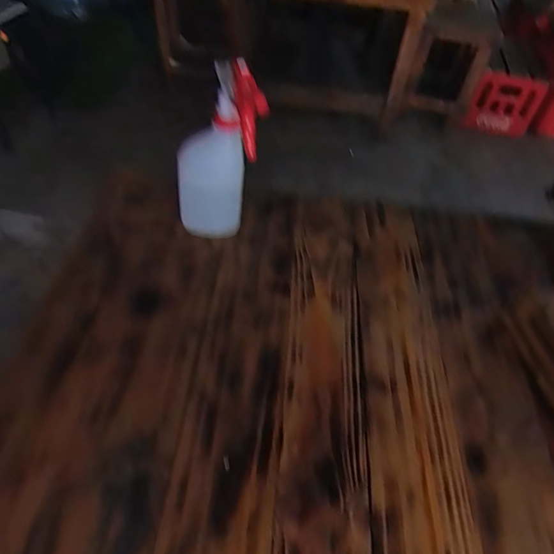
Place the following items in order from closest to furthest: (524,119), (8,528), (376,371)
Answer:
(8,528)
(376,371)
(524,119)

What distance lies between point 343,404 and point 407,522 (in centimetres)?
11.7

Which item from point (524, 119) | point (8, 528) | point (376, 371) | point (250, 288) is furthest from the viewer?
point (524, 119)

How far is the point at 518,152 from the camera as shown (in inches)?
81.71

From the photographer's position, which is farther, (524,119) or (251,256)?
(524,119)

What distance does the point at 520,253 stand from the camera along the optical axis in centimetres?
68.3

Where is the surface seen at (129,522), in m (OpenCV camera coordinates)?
(-0.124, 0.207, 0.386)

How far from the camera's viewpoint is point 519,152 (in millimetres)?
2085

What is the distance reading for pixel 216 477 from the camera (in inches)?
16.44

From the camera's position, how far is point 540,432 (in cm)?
47.1

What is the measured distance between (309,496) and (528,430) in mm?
240

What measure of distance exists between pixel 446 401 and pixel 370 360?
88mm

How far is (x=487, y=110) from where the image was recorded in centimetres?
213.1

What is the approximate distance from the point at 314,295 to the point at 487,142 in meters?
1.850

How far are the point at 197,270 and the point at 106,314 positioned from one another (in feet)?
0.395

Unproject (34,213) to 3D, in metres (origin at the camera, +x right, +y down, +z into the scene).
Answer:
(-0.735, -0.193, 1.389)

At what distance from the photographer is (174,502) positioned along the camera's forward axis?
40.0 centimetres

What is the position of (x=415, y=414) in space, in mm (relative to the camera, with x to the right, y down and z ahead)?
(142, 141, 469)

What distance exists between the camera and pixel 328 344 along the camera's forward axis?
51.2 centimetres

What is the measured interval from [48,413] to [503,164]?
7.054 feet

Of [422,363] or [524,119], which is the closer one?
[422,363]

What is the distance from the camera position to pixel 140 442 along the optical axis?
0.426 m

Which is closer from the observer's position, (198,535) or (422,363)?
(198,535)
